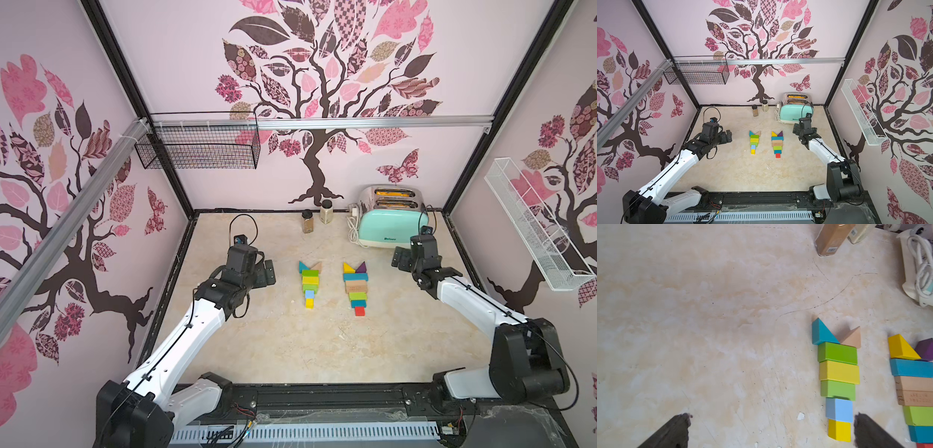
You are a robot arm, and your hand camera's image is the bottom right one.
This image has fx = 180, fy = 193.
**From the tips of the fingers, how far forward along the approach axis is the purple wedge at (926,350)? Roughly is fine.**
~226 mm

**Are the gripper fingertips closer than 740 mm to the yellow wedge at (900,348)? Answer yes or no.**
yes

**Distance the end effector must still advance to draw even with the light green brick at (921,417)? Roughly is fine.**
~149 mm

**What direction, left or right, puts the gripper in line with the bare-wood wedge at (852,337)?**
right

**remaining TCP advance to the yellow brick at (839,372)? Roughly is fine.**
~168 mm

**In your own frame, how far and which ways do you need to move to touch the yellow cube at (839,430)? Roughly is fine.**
right 109 mm, then down 167 mm, then forward 111 mm

